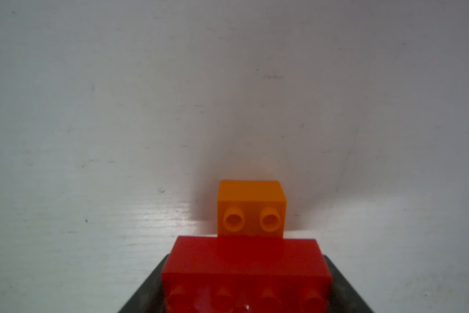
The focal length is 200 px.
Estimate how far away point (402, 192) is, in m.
0.113
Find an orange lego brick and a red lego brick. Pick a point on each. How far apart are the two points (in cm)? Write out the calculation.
Orange lego brick: at (251, 202), depth ≈ 8.2 cm
Red lego brick: at (235, 282), depth ≈ 6.7 cm
Difference across the image ≈ 2.2 cm
Depth difference = 8.2 - 6.7 = 1.5 cm
Distance = √(difference across the image² + depth difference²) = √(2.2² + 1.5²) = 2.7 cm
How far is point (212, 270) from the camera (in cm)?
6.7
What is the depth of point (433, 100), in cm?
9.8
